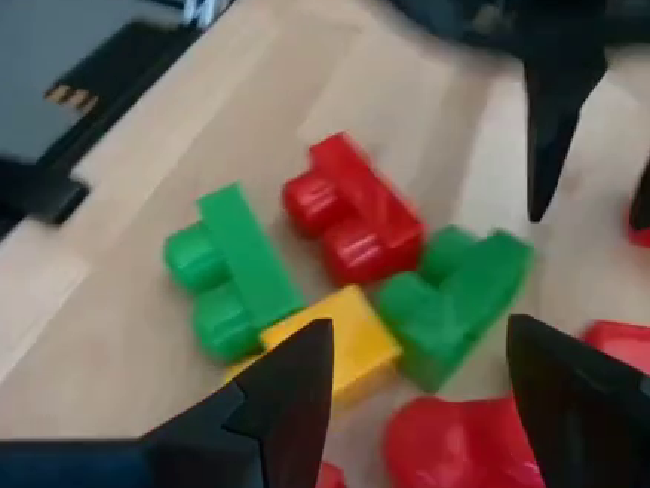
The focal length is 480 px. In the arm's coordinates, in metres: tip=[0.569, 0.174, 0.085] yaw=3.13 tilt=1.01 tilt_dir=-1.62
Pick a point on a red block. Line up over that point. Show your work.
Red block: at (465, 450)
Where the gripper would land: (396, 417)
Error right in the picture ≈ 0.019 m
Error up in the picture ≈ -0.012 m
Picture right, in the arm's axes = (cos(yaw), sin(yaw)) = (cos(3.13), sin(3.13)) = (-1.000, 0.012)
Picture up, in the arm's axes = (-sin(yaw), cos(yaw)) = (-0.012, -1.000)
Move = error right × picture right + error up × picture up = 0.019 × (-1.000, 0.012) + (-0.012) × (-0.012, -1.000) = (-0.019, 0.012) m
Goal = tip + move = (0.569, 0.174) + (-0.019, 0.012) = (0.550, 0.186) m
Distance to move = √((-0.019)² + 0.012²) = 0.022 m
Already lined up (within 0.02 m)? 0.022 ≥ 0.02, so no
